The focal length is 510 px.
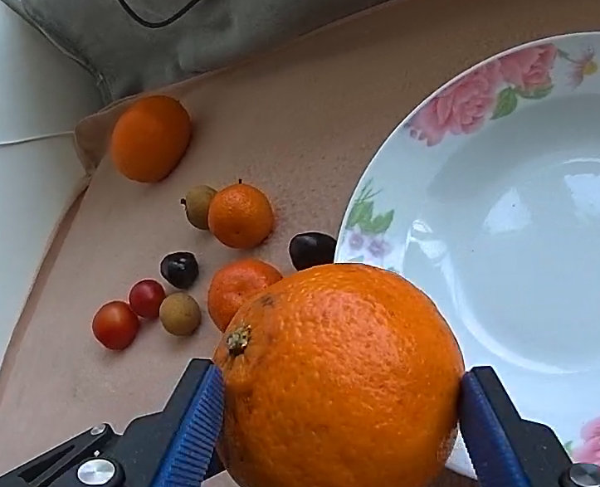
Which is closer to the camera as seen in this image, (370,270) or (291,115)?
(370,270)

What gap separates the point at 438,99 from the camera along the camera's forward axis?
0.217m

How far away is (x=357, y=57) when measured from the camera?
328mm

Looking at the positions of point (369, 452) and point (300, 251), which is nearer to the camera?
point (369, 452)

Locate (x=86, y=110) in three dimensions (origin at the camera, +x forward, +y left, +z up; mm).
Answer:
(534, 244, 150)

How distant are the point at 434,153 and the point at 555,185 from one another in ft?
0.181

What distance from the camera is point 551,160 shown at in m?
0.192

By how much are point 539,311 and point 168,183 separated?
1.047ft

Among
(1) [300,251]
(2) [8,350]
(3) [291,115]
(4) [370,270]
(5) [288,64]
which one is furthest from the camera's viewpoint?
(2) [8,350]

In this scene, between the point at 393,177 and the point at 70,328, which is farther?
the point at 70,328

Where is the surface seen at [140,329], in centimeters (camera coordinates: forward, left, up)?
(33.2, 10.8, -5.8)

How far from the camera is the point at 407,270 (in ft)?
0.659

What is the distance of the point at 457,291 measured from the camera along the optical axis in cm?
19.2

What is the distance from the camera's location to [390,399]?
0.341 ft

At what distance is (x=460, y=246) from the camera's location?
7.92 inches

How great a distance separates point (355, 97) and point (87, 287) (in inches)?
10.75

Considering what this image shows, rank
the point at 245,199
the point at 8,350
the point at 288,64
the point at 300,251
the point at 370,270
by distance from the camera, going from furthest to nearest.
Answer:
the point at 8,350 → the point at 288,64 → the point at 245,199 → the point at 300,251 → the point at 370,270

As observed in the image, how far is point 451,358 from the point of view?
0.116 metres

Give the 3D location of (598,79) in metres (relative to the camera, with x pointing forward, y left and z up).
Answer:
(0.178, -0.122, 0.069)

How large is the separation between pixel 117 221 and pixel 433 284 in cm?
32.7

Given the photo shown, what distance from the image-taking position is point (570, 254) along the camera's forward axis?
171 mm

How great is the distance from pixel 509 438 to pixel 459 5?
27.2cm

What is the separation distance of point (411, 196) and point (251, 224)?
0.332 feet
